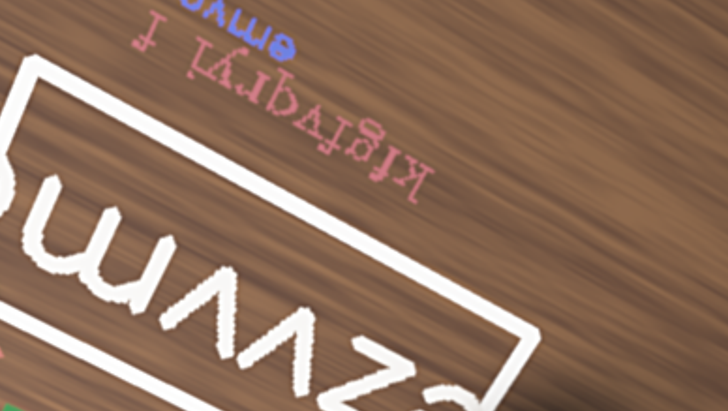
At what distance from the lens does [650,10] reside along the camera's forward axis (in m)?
0.19

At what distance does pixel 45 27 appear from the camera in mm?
202

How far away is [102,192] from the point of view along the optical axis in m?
0.21

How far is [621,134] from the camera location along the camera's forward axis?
196mm

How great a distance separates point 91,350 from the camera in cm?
21.9

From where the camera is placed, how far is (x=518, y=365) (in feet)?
0.69
